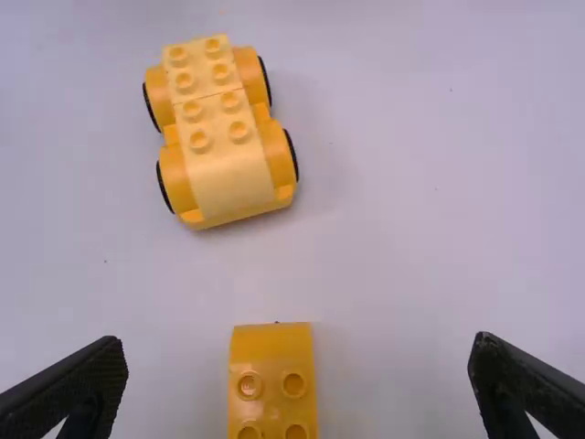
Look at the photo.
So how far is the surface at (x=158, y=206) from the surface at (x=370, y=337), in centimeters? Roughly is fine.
About 12 centimeters
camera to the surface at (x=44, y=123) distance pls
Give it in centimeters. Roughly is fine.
About 20 centimeters
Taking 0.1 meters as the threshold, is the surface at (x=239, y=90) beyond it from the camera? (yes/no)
Yes
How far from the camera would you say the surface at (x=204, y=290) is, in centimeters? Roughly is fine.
About 16 centimeters
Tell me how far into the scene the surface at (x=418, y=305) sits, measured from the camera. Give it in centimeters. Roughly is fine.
About 16 centimeters
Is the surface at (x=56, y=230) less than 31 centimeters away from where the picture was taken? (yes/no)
Yes
